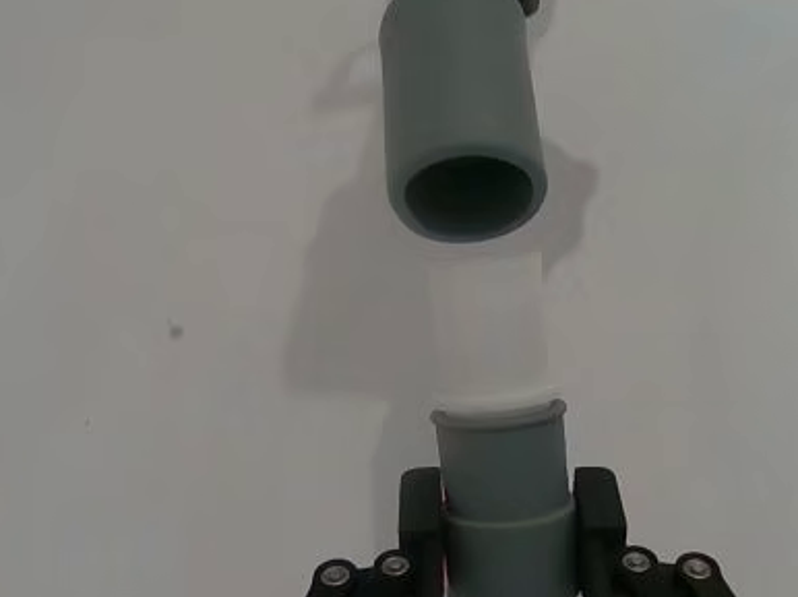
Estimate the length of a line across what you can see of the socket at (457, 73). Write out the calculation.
Real size ~ 2.9 cm
Endpoints: (382, 81), (530, 66)
Size in the image = sqrt((530 - 382)**2 + (81 - 66)**2) = 149 px
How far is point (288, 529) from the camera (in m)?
0.29
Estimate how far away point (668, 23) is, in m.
0.28
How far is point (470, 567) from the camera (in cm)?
15.4
